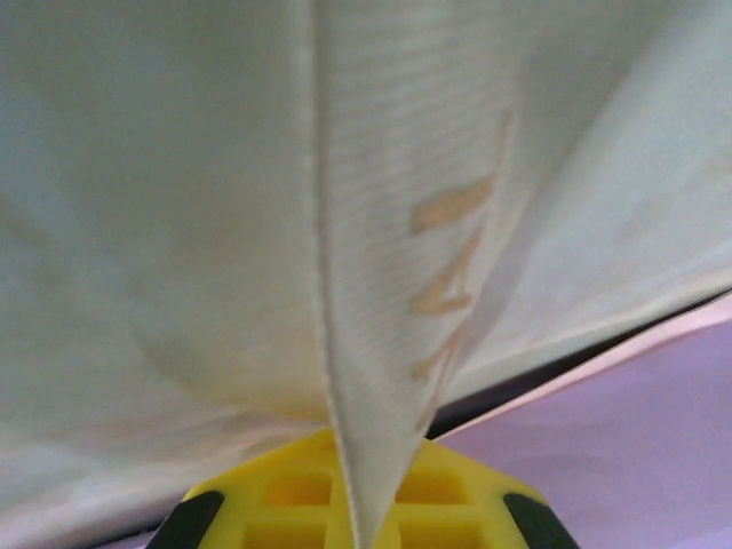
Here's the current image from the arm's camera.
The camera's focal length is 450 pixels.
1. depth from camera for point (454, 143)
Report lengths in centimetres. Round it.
I'd estimate 6 cm.
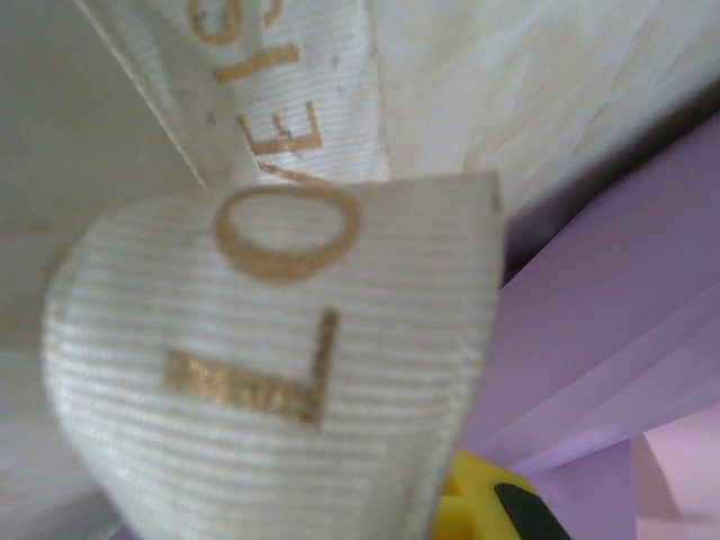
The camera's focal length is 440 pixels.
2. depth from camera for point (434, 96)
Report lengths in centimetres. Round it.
I'd estimate 7 cm.
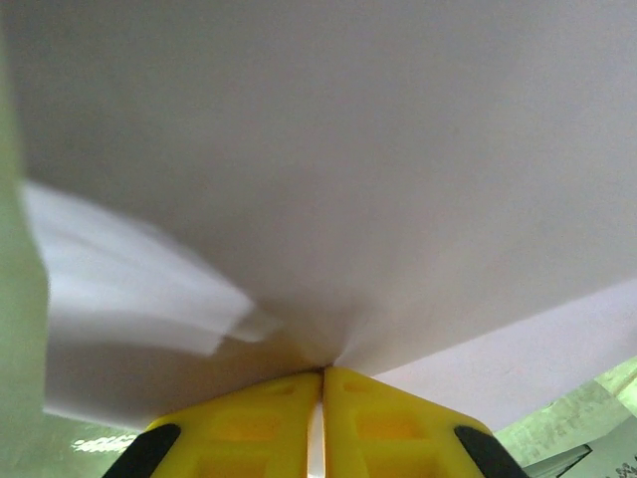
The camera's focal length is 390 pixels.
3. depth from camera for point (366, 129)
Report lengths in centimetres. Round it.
I'd estimate 7 cm.
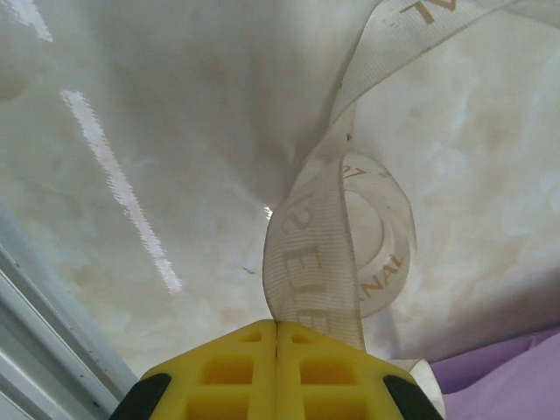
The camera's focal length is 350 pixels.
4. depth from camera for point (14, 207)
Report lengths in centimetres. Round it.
I'd estimate 13 cm.
